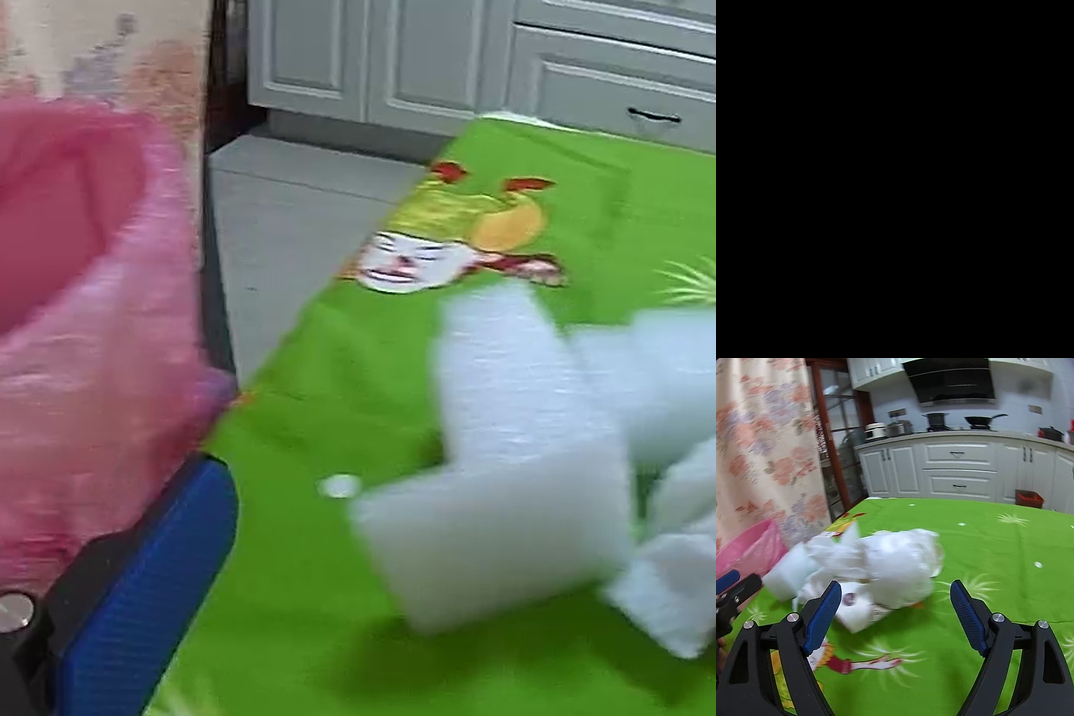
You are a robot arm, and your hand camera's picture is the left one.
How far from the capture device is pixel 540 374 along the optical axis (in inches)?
7.03

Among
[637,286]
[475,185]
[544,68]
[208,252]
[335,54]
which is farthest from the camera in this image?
[335,54]

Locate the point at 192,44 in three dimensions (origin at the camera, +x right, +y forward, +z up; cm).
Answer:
(-16.0, 59.9, 27.1)

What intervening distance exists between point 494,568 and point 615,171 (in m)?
0.31

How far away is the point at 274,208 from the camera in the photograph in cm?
173.2

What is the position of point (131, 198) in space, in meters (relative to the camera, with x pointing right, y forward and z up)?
(-0.088, 0.264, 0.057)

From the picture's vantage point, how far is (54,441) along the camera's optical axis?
160 millimetres

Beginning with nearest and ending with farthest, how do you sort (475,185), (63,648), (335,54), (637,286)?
1. (63,648)
2. (637,286)
3. (475,185)
4. (335,54)

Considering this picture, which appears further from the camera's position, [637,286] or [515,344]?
[637,286]

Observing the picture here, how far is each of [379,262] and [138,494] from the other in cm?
16.0

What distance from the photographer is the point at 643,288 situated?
0.987 feet

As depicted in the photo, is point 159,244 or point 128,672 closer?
point 128,672

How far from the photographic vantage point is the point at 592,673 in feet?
0.54

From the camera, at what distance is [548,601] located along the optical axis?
0.18 m

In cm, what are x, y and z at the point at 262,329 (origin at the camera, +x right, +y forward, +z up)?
(-17.9, 134.8, 5.0)

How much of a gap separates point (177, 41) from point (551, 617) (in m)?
0.56

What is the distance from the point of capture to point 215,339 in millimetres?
808

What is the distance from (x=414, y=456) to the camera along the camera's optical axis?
0.23 metres

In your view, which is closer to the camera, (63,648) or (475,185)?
(63,648)

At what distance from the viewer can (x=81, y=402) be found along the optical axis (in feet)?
0.54

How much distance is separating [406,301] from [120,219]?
12.4cm

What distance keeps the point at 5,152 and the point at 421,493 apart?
0.856 feet

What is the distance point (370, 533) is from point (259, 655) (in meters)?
0.05
